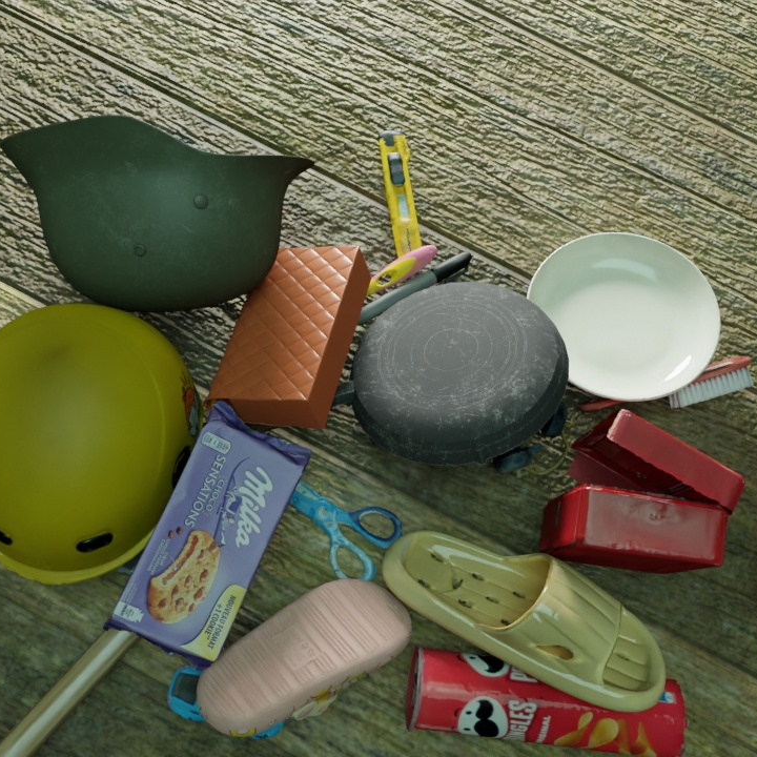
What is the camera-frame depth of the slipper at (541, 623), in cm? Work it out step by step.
Edges: (392, 544), (665, 685)
True span parallel to the image plane ≈ 26.4 cm
Apparent span = √((665 − 392)² + (685 − 544)²) = 307 px
Focal length ≈ 960 px
Distance from the camera = focal length × true span ÷ apparent span = 960 × 26.4 ÷ 307 = 82.6 cm
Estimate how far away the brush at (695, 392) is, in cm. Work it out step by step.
Edges: (582, 411), (751, 358)
True span parallel to the image plane ≈ 17.0 cm
Apparent span = √((751 − 582)² + (411 − 358)²) = 177 px
Distance from the camera = focal length × true span ÷ apparent span = 960 × 17.0 ÷ 177 = 92.2 cm
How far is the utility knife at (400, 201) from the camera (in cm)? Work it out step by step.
Edges: (391, 130), (407, 253)
True span parallel to the image plane ≈ 12.4 cm
Apparent span = √((407 − 391)² + (253 − 130)²) = 124 px
Distance from the camera = focal length × true span ÷ apparent span = 960 × 12.4 ÷ 124 = 96.0 cm
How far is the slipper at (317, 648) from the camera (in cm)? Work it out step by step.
Edges: (210, 725), (393, 595)
True span parallel to the image plane ≈ 19.3 cm
Apparent span = √((393 − 210)² + (725 − 595)²) = 224 px
Distance from the camera = focal length × true span ÷ apparent span = 960 × 19.3 ÷ 224 = 82.7 cm
